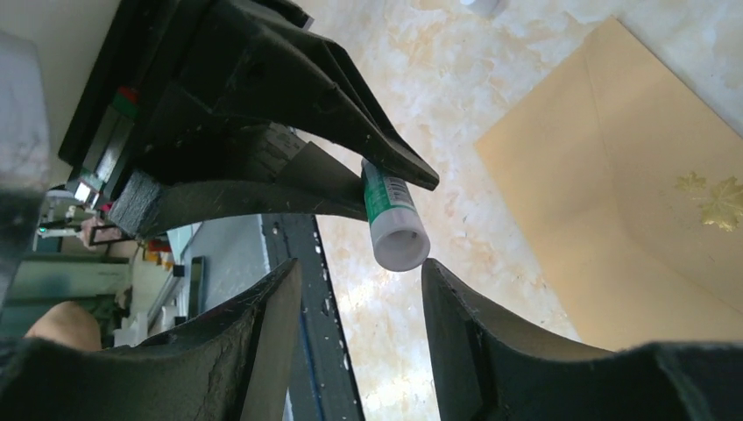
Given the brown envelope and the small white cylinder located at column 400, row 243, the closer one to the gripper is the small white cylinder.
